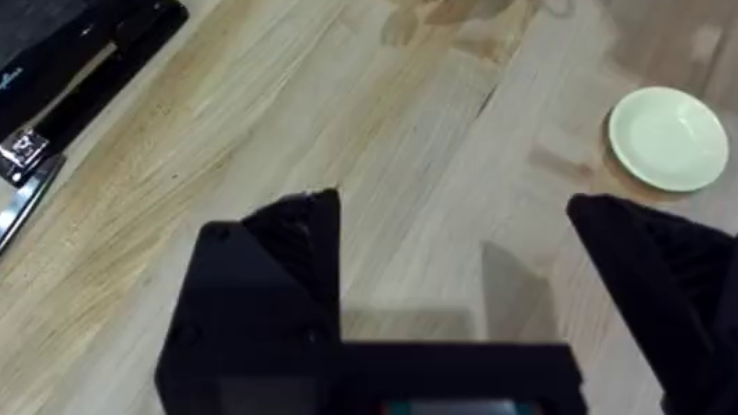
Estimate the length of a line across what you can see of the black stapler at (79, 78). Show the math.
Real size ≈ 6.1 cm
Edges: (46, 39), (103, 107)
Size in pixels = √((103 - 46)² + (107 - 39)²) = 89 px
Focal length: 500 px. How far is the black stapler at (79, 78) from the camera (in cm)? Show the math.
Depth = focal length · real size / size in pixels = 500 · 6.1 / 89 = 34.3 cm
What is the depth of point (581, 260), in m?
0.333
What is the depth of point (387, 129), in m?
0.372
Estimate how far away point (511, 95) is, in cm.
38.0
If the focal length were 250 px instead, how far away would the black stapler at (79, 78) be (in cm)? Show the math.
Depth = focal length · real size / size in pixels = 250 · 6.1 / 89 = 17.1 cm
